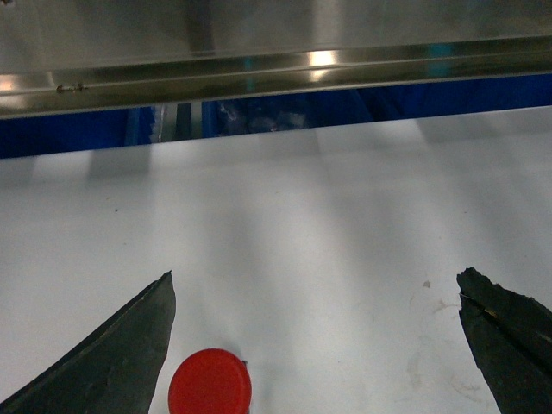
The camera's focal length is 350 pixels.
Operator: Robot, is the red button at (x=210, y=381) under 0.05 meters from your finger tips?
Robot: No
